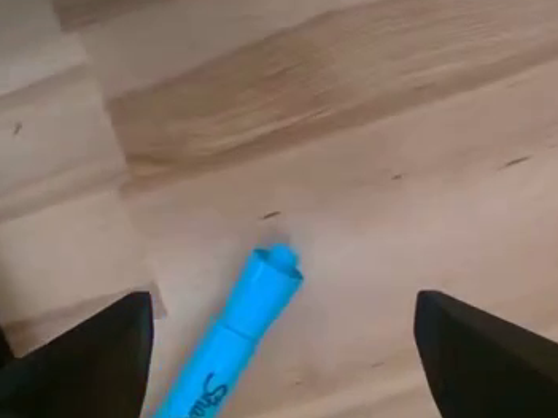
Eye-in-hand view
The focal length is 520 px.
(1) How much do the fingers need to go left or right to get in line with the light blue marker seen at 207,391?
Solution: 0.8 inches left
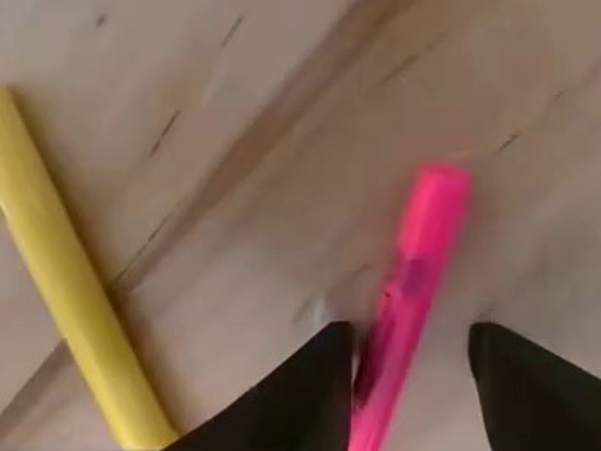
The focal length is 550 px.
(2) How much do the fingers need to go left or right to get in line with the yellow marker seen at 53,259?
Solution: 2.5 inches left
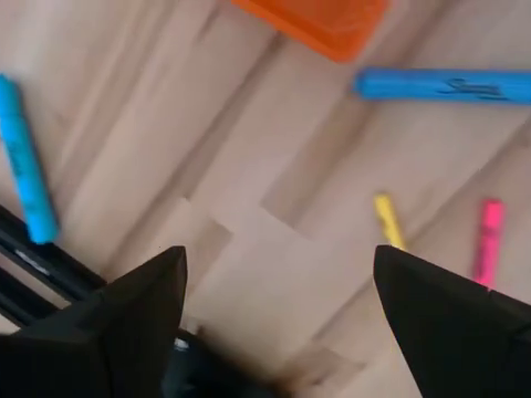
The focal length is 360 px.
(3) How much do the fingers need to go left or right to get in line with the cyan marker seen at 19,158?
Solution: 6.9 inches left
